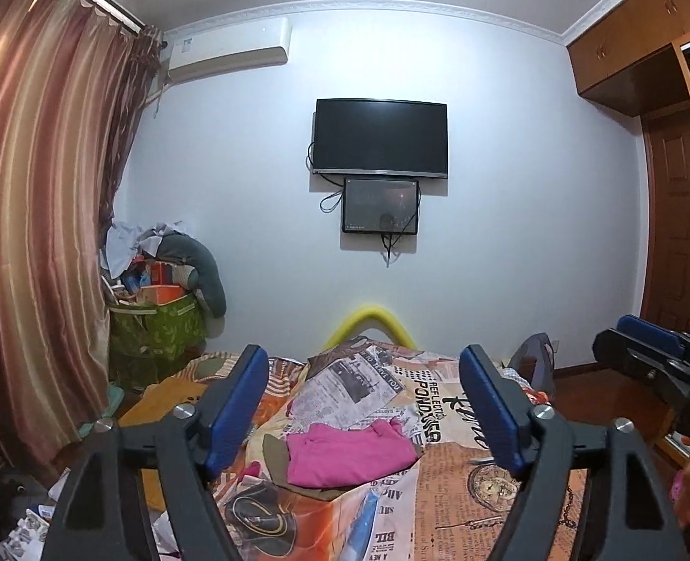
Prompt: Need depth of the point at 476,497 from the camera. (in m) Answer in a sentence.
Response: The point at 476,497 has a depth from the camera of 0.37 m.

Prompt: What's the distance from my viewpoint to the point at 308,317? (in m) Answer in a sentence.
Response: The photo places the point at 308,317 at a depth of 1.73 m.

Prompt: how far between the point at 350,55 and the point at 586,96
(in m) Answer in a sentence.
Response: The direct distance between the point at 350,55 and the point at 586,96 works out to 1.66 m.

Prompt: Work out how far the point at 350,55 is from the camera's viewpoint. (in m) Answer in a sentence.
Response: In camera coordinates, the point at 350,55 has a depth of 1.47 m.

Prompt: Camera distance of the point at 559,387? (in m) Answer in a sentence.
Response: Relative to the camera, the point at 559,387 sits at a depth of 1.60 m.

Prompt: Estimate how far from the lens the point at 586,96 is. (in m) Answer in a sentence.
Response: In this image, the depth of the point at 586,96 is roughly 1.33 m.

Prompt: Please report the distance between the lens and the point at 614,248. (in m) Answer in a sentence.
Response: The estimated depth of the point at 614,248 from the camera is 1.54 m.

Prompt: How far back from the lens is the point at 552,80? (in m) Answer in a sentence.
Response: The range from the camera to the point at 552,80 is 1.39 m.

